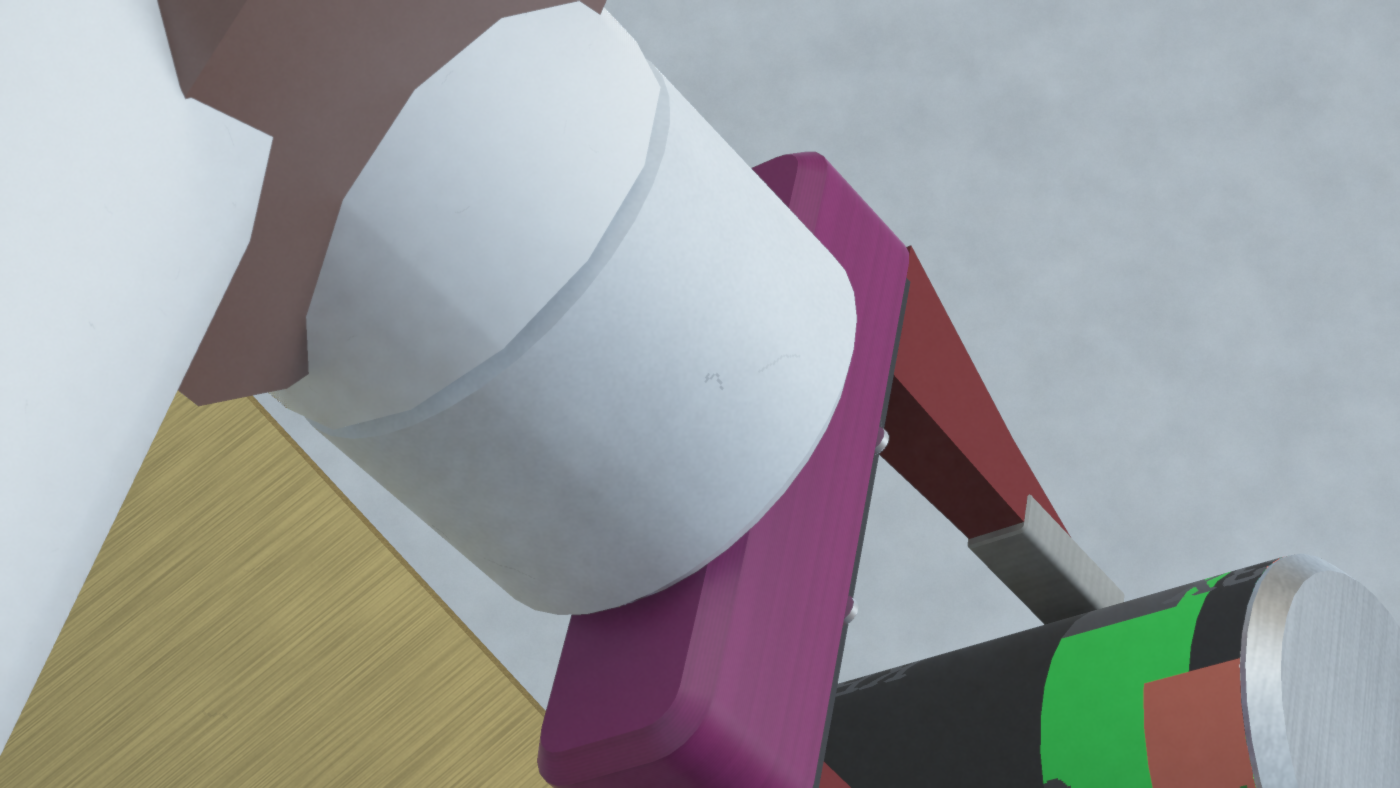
Taking depth into account, pixel 973,621 and pixel 437,26 are 47.9 inches apart.
Taking depth into account, pixel 624,6 and pixel 1213,245 are 16.0 inches apart.
Taking depth into account, pixel 646,80 and pixel 789,242 are 1.3 inches apart.
Measured from the camera, pixel 624,6 is 66.7 inches away.
